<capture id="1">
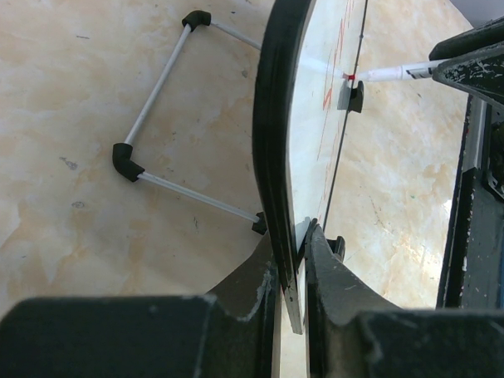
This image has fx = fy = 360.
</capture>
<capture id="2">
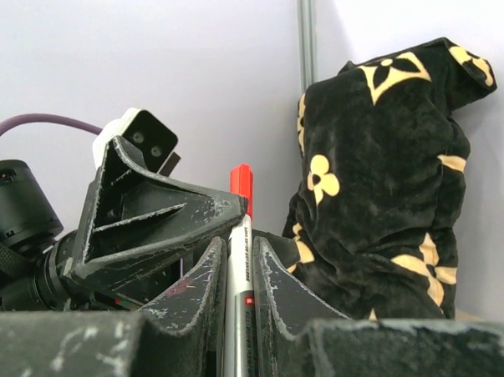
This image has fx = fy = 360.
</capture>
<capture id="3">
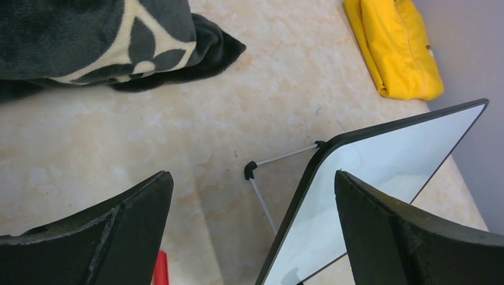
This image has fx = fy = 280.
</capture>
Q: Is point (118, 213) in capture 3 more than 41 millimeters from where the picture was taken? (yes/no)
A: yes
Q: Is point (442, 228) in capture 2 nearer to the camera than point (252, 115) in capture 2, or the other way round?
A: point (442, 228) in capture 2
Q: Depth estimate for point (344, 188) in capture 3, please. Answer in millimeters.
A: 134 millimeters
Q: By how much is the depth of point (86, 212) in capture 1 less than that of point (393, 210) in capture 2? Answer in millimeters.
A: 396 millimeters
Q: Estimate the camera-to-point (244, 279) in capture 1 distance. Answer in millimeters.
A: 95 millimeters
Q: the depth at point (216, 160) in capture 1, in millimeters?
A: 266 millimeters
